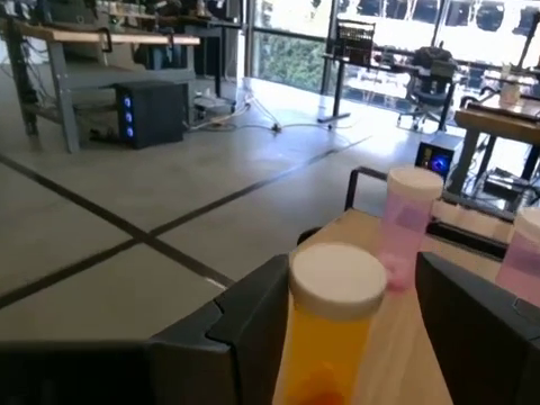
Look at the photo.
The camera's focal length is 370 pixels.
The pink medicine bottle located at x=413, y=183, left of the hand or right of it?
Right
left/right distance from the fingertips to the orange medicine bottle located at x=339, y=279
0.2 inches to the left
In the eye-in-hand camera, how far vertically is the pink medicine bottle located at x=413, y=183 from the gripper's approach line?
0.3 inches up
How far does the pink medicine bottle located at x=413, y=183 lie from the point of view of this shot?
6.6 inches
